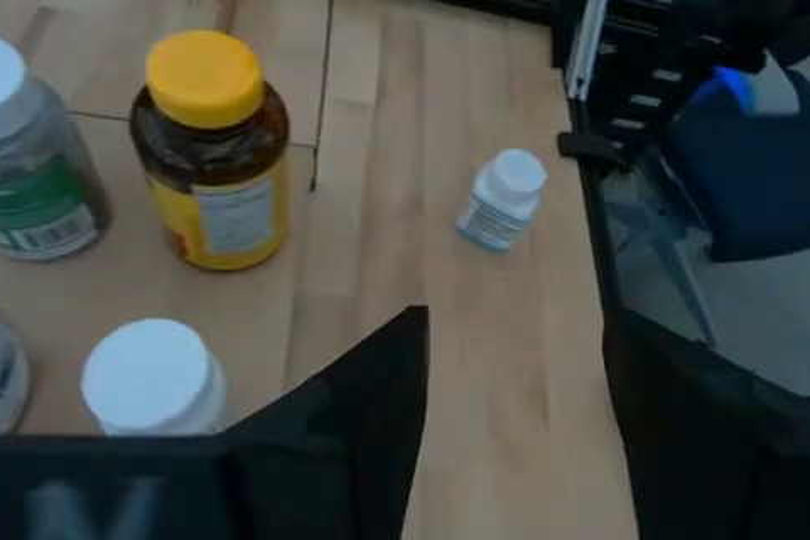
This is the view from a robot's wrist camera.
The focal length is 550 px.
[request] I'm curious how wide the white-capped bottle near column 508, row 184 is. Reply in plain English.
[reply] The real width of the white-capped bottle near column 508, row 184 is roughly 0.048 m.
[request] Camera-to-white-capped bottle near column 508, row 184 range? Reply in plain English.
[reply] The white-capped bottle near column 508, row 184 is at a depth of 0.379 m.
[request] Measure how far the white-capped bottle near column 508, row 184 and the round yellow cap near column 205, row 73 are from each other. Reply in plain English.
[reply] The straight-line distance between the white-capped bottle near column 508, row 184 and the round yellow cap near column 205, row 73 is 0.204 m.
